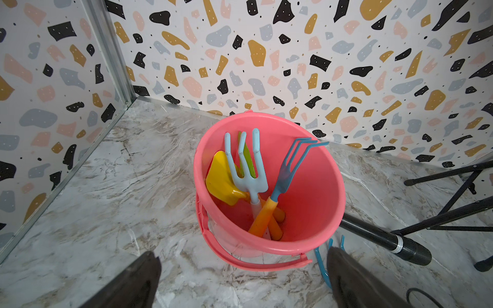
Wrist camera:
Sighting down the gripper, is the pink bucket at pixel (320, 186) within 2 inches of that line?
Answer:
No.
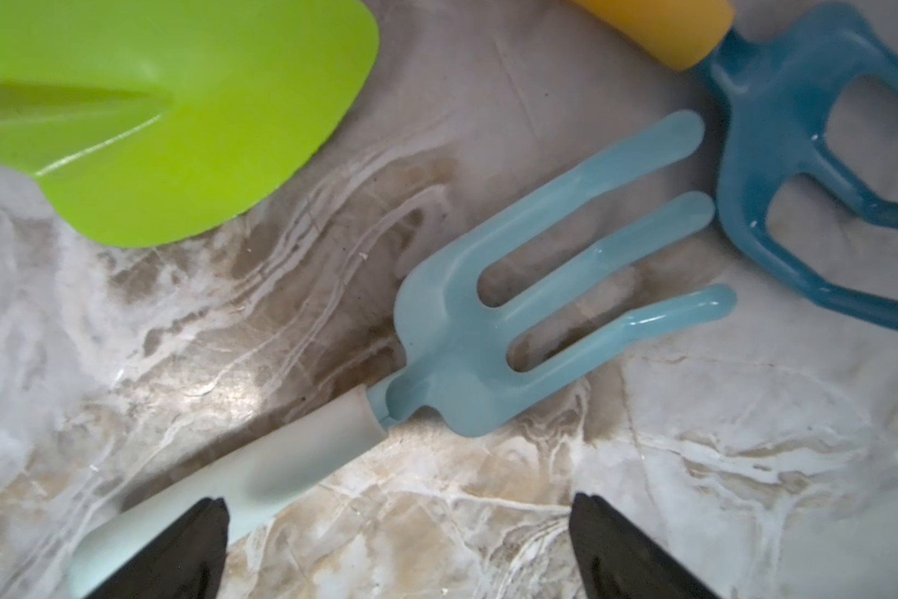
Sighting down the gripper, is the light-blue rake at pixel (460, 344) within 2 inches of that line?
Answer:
Yes.
